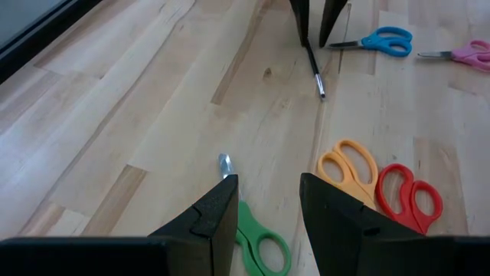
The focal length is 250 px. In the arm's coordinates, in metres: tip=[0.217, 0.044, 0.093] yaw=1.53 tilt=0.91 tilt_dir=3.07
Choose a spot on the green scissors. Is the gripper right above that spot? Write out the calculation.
Green scissors: pixel (256, 241)
Where the gripper would land: (255, 234)
Gap right in the picture ≈ 0.001 m
Gap up in the picture ≈ -0.006 m
Picture right, in the arm's axes = (cos(yaw), sin(yaw)) = (cos(1.53), sin(1.53)) = (0.041, 0.999)
Picture up, in the arm's axes = (-sin(yaw), cos(yaw)) = (-0.999, 0.041)
Move = gap right × picture right + gap up × picture up = 0.001 × (0.041, 0.999) + (-0.006) × (-0.999, 0.041) = (0.006, 0.001) m
Goal = tip + move = (0.217, 0.044) + (0.006, 0.001) = (0.223, 0.045) m
Distance to move = √(0.006² + 0.001²) = 0.006 m
Lined up (within 0.02 m)? 0.006 < 0.02, so yes
